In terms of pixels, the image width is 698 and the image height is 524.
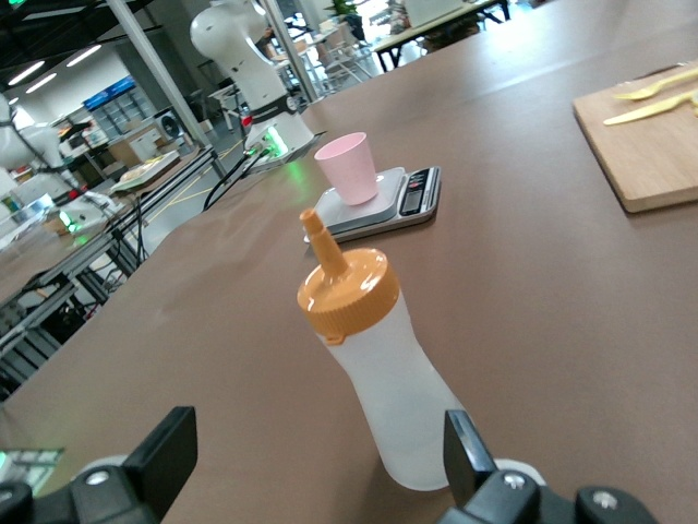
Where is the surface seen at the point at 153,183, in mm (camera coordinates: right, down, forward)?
(-888, -357, 1878)

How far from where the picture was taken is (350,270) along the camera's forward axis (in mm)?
220

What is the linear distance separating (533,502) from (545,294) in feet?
1.01

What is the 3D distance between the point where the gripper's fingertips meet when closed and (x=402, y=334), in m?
0.07

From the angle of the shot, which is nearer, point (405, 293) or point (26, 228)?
point (405, 293)

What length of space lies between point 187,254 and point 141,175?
1279 millimetres

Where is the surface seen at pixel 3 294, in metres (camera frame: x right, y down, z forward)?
(-1.101, 0.096, 1.323)

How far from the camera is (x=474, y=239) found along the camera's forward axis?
0.49 metres

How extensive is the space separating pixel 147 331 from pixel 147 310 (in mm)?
74

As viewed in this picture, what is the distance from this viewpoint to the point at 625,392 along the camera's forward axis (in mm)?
275

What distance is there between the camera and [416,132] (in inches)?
35.40

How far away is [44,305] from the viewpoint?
4.488ft

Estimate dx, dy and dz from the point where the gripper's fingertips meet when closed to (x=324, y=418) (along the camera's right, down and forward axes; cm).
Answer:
(-1.3, 7.4, 19.9)

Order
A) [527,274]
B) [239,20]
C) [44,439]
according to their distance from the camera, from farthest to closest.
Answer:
1. [239,20]
2. [44,439]
3. [527,274]

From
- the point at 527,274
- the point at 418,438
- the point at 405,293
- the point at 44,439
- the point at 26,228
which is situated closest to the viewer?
the point at 418,438

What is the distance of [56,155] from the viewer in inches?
61.83

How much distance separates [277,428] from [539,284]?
272 mm

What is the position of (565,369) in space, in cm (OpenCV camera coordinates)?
(15.7, 7.7, 30.7)

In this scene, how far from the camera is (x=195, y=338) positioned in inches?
22.39

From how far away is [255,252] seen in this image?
2.367ft

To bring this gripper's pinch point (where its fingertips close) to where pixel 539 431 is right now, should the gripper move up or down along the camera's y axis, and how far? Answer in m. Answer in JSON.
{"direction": "down", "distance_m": 0.051}

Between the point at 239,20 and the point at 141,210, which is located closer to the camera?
the point at 239,20

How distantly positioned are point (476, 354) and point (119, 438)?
1.294ft

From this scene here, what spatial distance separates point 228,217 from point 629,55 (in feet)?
2.80

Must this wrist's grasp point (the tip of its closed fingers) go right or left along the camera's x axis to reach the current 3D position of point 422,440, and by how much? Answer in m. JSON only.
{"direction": "right", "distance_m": 0.054}

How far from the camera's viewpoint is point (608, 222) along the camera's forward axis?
418mm

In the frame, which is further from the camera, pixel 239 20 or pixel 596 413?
pixel 239 20
